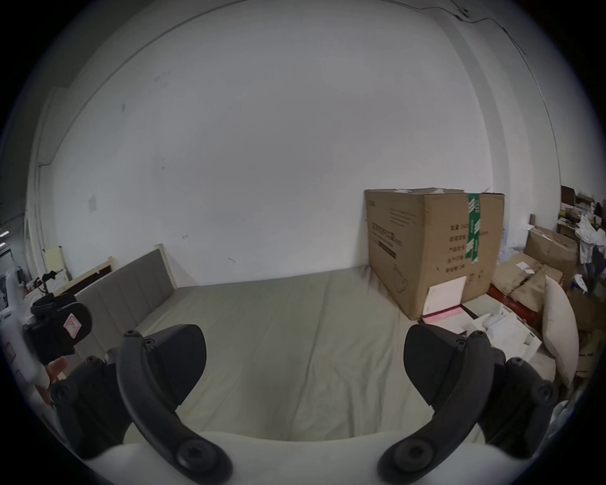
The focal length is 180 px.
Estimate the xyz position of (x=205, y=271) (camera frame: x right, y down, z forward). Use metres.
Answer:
(-0.716, 0.211, 1.181)

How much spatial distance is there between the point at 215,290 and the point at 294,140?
1.094 metres

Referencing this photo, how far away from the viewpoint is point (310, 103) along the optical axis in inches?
34.42

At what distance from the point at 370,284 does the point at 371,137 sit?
0.882 metres

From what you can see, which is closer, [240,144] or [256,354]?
[256,354]

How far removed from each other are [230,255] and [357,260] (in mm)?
854

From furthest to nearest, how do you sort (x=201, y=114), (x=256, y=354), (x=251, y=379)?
(x=201, y=114), (x=256, y=354), (x=251, y=379)

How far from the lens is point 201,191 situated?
102.5 centimetres

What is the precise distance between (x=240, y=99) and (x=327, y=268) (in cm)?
125.5

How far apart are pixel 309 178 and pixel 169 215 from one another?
3.397 ft

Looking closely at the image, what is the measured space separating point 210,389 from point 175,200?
1.168 meters

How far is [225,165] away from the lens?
98.5cm

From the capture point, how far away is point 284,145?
0.956 m

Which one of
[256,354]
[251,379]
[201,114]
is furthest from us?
[201,114]

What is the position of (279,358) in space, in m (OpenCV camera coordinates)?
(-0.081, 0.406, 0.541)

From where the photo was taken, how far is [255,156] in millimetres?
974

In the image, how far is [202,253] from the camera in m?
1.142

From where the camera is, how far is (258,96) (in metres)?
0.857

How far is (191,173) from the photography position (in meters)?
0.988

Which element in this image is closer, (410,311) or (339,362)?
(339,362)

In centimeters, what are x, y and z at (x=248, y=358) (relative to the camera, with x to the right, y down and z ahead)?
(-19.9, 42.2, 54.9)

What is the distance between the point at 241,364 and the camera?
518 mm

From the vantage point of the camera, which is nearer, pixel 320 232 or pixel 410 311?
pixel 410 311
